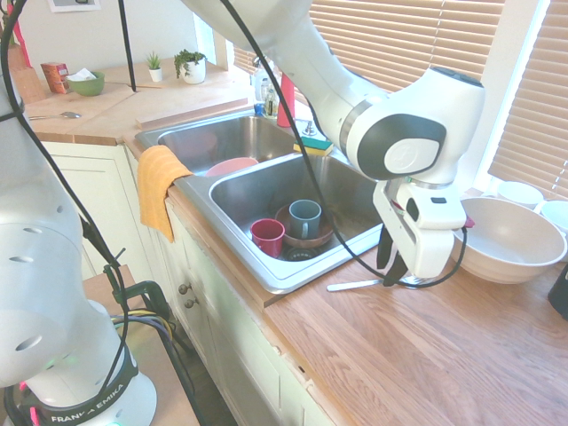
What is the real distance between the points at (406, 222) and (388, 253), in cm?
12.1
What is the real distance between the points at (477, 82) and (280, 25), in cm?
24.4
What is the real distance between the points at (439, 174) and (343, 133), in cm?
14.0
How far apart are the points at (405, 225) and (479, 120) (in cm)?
17.0
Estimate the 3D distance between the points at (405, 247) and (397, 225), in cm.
4.0
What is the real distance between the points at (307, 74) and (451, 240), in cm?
28.1
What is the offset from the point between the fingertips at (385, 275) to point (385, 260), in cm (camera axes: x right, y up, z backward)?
0.3, 2.5, -1.1
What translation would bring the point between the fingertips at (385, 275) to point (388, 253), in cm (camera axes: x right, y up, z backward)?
0.5, 3.9, -0.1
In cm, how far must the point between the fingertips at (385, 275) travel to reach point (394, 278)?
4.7
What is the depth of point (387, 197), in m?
0.574
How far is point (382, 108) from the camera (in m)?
0.388
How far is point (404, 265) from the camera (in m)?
0.546
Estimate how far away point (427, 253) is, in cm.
45.5
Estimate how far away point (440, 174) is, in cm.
45.1
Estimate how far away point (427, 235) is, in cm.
45.0
